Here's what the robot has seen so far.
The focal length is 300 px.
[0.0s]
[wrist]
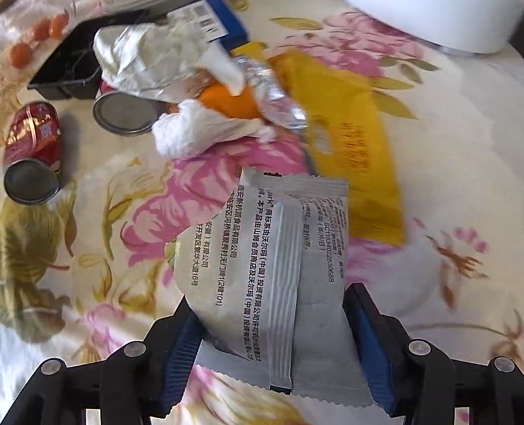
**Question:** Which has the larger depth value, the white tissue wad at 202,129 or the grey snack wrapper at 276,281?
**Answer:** the white tissue wad

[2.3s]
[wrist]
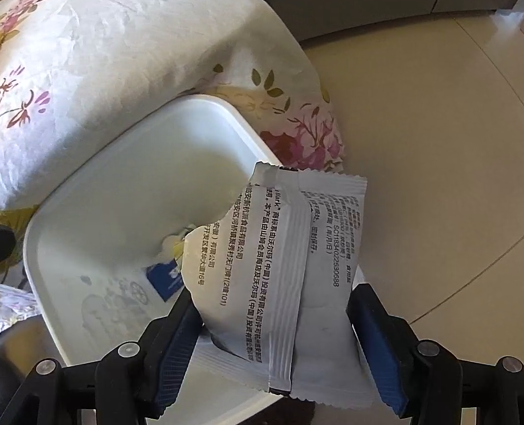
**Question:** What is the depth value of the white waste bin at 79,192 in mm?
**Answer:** 224mm

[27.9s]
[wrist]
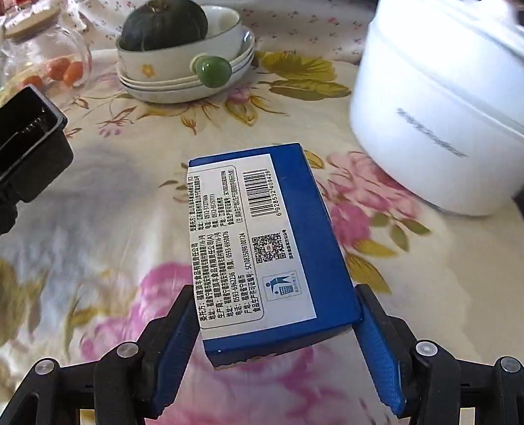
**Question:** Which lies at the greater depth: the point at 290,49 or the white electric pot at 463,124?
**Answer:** the point at 290,49

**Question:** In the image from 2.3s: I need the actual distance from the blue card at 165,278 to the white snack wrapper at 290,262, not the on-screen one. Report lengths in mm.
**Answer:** 316mm

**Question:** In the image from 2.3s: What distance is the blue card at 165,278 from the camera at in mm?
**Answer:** 375mm

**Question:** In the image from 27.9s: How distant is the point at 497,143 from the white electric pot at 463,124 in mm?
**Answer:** 32mm

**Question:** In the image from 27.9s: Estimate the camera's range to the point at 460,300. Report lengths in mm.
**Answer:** 199mm

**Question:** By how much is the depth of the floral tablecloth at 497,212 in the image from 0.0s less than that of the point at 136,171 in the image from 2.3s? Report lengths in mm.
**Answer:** 92mm

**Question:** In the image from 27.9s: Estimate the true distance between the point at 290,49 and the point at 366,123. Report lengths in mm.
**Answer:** 230mm

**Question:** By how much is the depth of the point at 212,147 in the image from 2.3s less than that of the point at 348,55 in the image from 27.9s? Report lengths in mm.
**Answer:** 118mm

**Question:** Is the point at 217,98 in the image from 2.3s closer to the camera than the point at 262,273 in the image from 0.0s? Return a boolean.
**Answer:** false

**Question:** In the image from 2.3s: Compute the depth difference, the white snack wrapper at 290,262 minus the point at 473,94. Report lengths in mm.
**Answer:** -402mm

